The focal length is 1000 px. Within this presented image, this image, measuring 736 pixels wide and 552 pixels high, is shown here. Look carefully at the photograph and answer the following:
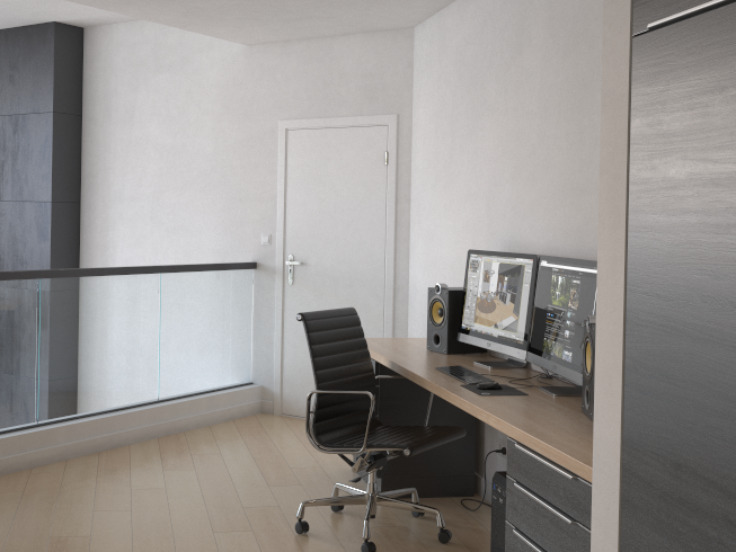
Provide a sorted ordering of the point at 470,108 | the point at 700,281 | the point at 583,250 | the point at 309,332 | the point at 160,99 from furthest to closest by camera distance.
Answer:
the point at 160,99 > the point at 470,108 > the point at 309,332 > the point at 583,250 > the point at 700,281

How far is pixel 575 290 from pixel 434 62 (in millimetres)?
2626

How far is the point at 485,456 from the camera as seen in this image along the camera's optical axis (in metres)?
5.29

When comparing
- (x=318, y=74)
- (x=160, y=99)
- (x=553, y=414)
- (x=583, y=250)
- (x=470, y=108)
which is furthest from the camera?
(x=160, y=99)

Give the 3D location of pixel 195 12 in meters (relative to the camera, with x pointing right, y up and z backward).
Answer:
(-1.08, 1.65, -6.13)

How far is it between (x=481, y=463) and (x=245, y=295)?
2.55 meters

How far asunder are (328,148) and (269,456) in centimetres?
221

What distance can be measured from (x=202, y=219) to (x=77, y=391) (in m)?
2.07

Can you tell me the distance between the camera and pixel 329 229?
6.96 meters

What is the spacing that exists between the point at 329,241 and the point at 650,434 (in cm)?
459

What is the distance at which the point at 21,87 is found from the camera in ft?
26.6

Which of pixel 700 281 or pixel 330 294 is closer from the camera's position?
pixel 700 281

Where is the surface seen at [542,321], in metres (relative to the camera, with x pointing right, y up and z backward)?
(0.73, -0.19, -4.26)

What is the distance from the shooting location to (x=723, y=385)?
223 centimetres

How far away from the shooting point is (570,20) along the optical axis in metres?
4.31

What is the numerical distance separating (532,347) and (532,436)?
3.85 ft

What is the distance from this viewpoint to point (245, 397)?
23.5 ft

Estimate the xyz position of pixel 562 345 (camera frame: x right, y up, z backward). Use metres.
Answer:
(0.76, -0.27, -4.00)

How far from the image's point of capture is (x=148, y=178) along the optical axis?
784 centimetres

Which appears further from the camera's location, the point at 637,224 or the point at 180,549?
the point at 180,549

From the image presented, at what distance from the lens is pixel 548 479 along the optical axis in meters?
3.10

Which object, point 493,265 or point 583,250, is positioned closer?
point 583,250

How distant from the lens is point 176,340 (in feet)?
21.7
